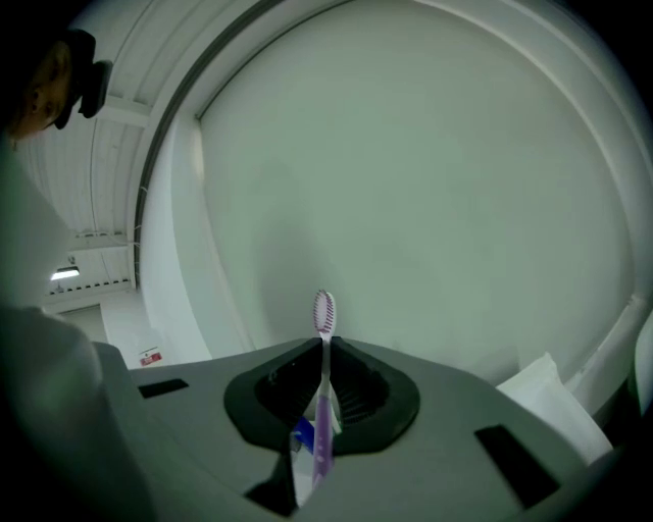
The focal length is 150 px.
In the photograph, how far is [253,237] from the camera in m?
0.47

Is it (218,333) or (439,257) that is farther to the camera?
(218,333)

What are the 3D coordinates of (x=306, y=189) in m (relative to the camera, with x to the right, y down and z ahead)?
(-0.053, -0.187, 0.380)

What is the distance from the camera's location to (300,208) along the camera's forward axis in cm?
39.1

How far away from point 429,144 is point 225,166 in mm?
728

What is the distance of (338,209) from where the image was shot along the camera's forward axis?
0.35 metres

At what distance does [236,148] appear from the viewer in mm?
500

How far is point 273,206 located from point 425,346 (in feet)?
1.76

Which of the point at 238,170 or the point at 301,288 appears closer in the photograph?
the point at 301,288

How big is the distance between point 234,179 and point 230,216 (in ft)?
0.48

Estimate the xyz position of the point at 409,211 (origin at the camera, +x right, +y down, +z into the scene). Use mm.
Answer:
(171, -101, 289)

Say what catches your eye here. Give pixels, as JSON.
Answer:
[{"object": "purple toothbrush", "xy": [324, 377]}]

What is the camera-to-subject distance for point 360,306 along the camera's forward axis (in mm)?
344

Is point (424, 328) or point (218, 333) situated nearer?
point (424, 328)

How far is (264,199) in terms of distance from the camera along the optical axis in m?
0.44

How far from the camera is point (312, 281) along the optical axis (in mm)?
391

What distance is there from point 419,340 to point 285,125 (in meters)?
0.71

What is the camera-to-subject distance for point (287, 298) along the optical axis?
16.88 inches
